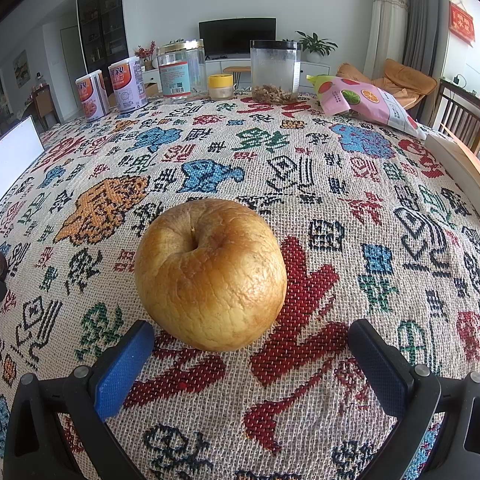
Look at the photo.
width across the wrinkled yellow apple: 57 millimetres
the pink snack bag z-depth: 256 millimetres
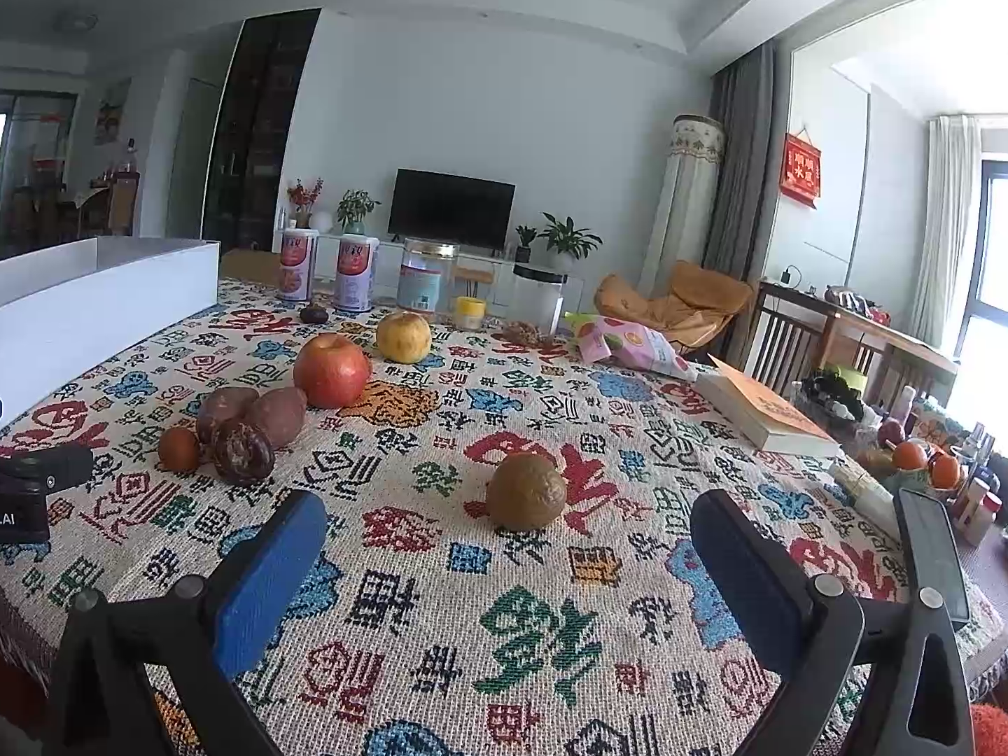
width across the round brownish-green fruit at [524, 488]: 48 millimetres
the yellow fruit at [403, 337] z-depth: 470 millimetres
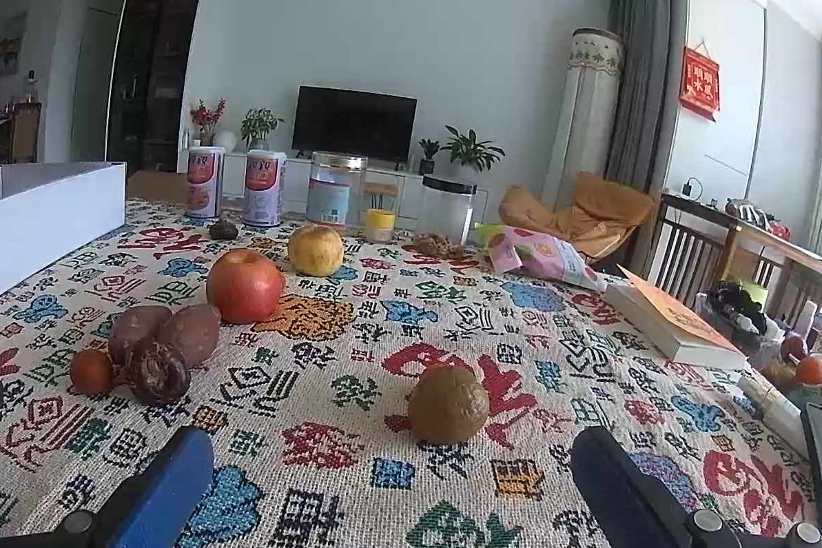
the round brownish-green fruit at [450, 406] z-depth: 238 millimetres
